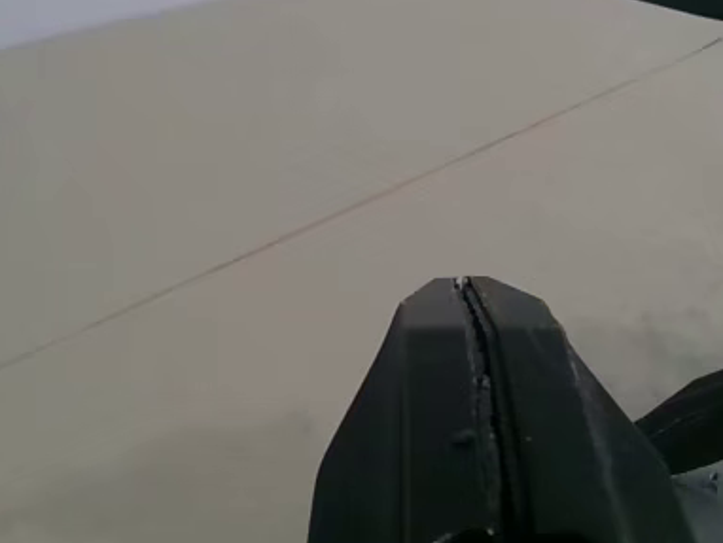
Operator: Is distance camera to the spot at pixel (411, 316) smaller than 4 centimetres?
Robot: no
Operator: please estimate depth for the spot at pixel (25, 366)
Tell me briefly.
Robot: I'd estimate 30.7 centimetres.
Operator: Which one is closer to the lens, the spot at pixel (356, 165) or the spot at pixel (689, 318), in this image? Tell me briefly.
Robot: The spot at pixel (689, 318).
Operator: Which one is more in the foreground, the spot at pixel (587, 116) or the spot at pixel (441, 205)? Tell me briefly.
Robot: The spot at pixel (441, 205) sits closer.
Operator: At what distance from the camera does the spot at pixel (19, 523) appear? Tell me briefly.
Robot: I'd estimate 24.7 centimetres.
